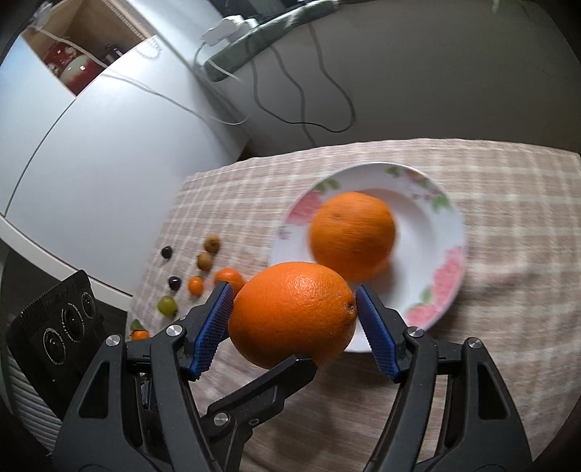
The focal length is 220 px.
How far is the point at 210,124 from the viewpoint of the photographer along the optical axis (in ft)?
2.00

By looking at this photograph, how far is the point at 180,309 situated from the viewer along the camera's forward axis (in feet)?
0.99

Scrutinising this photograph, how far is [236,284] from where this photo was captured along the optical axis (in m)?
0.24

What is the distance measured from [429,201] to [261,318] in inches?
6.66

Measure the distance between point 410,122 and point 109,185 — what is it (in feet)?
2.49

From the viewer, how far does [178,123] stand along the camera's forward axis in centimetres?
51.7

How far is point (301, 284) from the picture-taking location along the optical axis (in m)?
0.11

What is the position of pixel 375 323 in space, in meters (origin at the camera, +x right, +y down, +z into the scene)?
(0.035, 0.040, 0.083)

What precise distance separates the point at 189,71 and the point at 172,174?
0.34 m

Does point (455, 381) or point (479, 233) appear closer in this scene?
point (455, 381)

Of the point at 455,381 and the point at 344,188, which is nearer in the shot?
the point at 455,381

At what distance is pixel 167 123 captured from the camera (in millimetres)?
490

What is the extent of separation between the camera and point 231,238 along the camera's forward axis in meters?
0.32

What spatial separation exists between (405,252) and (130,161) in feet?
1.89

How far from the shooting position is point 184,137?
541 millimetres

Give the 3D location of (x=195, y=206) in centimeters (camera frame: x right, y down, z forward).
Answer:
(-19.9, -4.7, 42.8)

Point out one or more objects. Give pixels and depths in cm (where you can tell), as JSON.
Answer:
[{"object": "white cabinet", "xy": [91, 163]}, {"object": "white flowered plate", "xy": [447, 225], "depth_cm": 15.2}, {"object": "mandarin", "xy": [229, 278]}, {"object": "kumquat", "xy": [195, 285], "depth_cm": 29.1}, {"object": "large orange", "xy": [291, 320], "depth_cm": 9.6}, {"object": "green grape", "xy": [167, 305], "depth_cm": 29.4}]

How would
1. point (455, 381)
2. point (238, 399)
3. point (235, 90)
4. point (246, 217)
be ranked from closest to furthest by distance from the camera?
point (455, 381)
point (238, 399)
point (246, 217)
point (235, 90)
